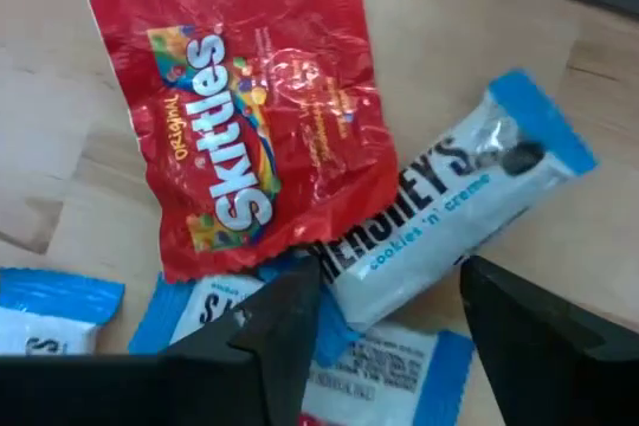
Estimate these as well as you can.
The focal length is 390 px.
1. If the red packet seen at (x=253, y=129) were nudged slightly to the left from the camera's view, would the red packet seen at (x=253, y=129) and the blue-and-white bar seen at (x=454, y=207) end up closer together or further apart?
[A] closer together
[B] further apart
[B] further apart
2. Say the blue-and-white bar seen at (x=454, y=207) is blown rightward. Does it drift toward the edge or the middle of the image?
[A] the middle
[B] the edge
[B] the edge
